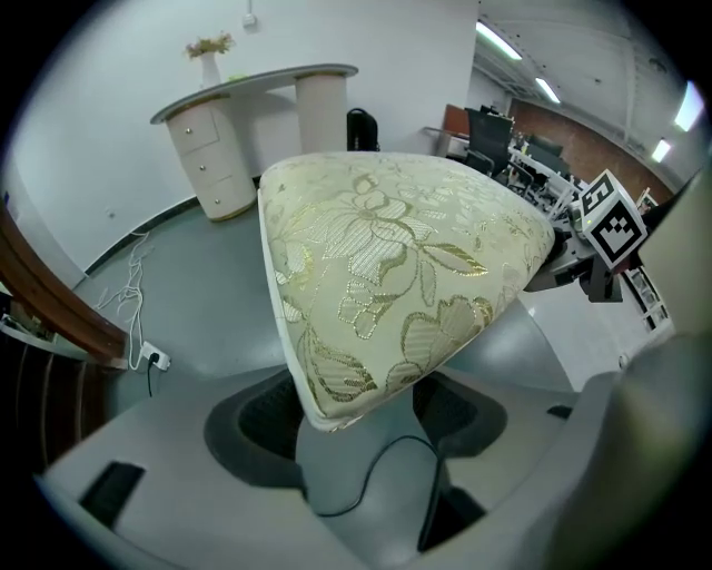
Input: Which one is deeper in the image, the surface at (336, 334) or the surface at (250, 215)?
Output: the surface at (250, 215)
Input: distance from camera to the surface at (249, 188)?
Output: 37.5 in
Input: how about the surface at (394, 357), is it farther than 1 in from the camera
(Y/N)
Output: Y
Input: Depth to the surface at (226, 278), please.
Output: 25.2 in
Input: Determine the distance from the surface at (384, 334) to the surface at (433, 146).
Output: 87.6 in
